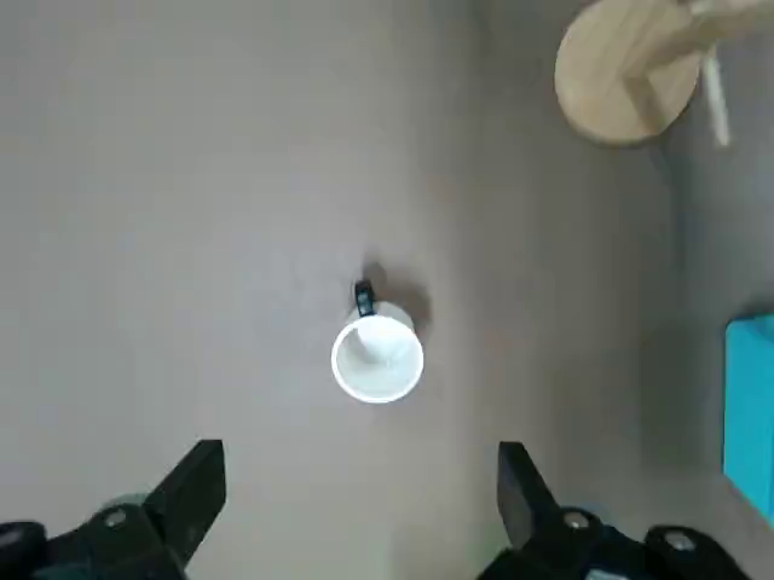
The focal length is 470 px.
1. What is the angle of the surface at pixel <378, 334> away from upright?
83°.
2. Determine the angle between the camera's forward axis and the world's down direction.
13°.
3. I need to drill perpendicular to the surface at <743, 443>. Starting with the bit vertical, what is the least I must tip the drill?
86°.
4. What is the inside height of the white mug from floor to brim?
7.8 cm.
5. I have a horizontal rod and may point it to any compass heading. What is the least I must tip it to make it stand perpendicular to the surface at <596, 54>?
87°.
